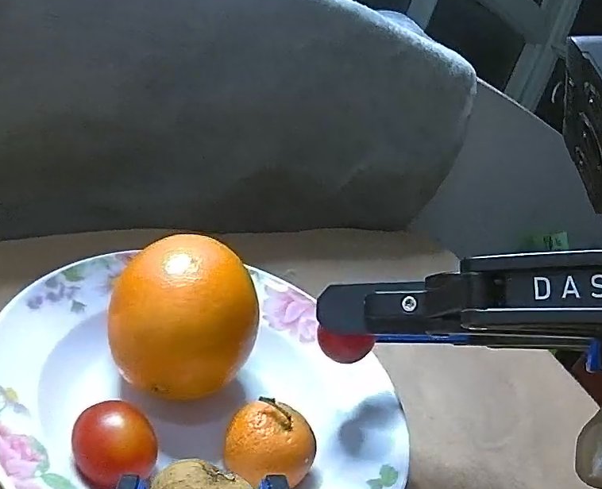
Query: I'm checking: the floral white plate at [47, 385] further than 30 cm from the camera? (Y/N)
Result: N
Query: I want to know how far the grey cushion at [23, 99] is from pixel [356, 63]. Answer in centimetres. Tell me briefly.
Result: Going straight from the grey cushion at [23, 99] to pixel [356, 63] covers 21.7 cm.
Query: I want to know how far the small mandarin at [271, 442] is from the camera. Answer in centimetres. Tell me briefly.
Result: The range from the camera to the small mandarin at [271, 442] is 16.7 cm.
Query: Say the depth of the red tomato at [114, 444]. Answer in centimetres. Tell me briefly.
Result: The range from the camera to the red tomato at [114, 444] is 14.5 cm.
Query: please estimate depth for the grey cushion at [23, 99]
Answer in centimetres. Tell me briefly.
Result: Measured from the camera, the grey cushion at [23, 99] is 22.2 cm away.
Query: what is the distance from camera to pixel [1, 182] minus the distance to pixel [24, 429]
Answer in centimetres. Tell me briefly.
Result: Pixel [1, 182] is more remote from the camera than pixel [24, 429] by 9.8 cm.
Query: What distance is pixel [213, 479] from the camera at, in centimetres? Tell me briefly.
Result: Measured from the camera, pixel [213, 479] is 10.2 cm away.
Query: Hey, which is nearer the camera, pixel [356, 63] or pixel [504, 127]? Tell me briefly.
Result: Between pixel [356, 63] and pixel [504, 127], the lens is nearest to pixel [356, 63].
